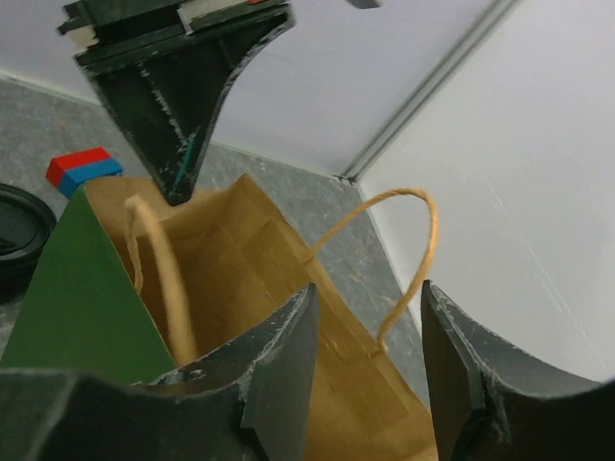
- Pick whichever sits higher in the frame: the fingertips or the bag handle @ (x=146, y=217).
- The bag handle @ (x=146, y=217).
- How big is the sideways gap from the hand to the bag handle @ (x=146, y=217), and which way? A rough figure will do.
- Left by 0.13 m.
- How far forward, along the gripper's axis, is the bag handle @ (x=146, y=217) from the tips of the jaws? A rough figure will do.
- Approximately 0.09 m.
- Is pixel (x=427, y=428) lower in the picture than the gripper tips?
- Yes.
